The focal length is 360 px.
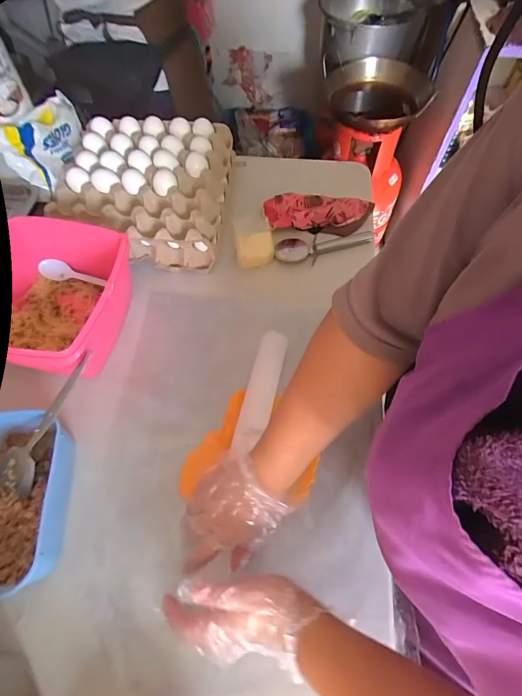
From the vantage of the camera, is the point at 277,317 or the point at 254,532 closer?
the point at 254,532

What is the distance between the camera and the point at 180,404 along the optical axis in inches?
20.25

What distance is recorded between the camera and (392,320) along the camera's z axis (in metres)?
0.292

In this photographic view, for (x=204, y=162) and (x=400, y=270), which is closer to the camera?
(x=400, y=270)

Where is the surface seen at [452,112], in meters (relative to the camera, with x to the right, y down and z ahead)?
(0.552, -0.680, 1.044)

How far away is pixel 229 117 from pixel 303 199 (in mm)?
1159

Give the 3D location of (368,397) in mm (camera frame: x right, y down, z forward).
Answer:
(103, 48, 346)

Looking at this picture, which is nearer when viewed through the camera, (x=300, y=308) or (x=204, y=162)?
(x=300, y=308)

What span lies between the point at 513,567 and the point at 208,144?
2.304 ft

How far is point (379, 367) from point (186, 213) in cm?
42.4

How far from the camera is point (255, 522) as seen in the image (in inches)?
14.94

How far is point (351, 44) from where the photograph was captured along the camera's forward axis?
1.131 m

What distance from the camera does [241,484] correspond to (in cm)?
38.7

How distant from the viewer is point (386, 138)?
1091 mm

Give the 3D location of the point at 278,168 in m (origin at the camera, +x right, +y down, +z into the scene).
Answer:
(0.037, -0.387, 0.778)

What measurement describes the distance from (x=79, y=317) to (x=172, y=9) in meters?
0.729

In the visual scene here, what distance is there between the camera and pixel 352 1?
1201 millimetres

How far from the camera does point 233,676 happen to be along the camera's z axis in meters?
0.381

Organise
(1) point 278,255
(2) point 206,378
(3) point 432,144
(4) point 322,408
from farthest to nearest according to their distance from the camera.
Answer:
(3) point 432,144
(1) point 278,255
(2) point 206,378
(4) point 322,408

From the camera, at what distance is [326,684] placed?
28.0 cm

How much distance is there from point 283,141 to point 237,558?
1493 millimetres

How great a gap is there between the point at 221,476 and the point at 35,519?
0.224 metres

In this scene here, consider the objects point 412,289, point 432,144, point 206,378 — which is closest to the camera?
point 412,289
